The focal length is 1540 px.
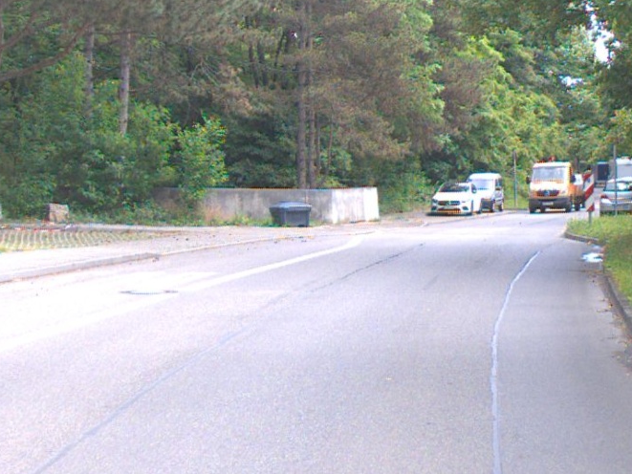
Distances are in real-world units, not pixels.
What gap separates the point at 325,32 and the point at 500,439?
4741 centimetres

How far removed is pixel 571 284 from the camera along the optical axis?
22262 mm

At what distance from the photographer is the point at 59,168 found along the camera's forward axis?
4332 centimetres

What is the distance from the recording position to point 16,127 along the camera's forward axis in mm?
49408

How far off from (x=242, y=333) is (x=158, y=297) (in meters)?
4.62

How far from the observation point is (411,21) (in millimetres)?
60692

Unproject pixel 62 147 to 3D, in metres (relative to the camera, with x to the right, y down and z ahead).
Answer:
(-6.95, -2.36, 42.80)

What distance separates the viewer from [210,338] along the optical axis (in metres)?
14.6

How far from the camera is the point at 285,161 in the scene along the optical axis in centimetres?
5799

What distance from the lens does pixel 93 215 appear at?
143ft

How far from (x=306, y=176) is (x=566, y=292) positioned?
114 ft

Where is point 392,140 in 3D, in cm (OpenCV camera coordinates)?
(272, -328, 5436)

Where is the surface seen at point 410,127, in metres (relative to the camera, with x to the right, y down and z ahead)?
(4.01, -4.42, 65.06)

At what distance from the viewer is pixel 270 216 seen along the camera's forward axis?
4616 cm

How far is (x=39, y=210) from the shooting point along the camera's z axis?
41848mm
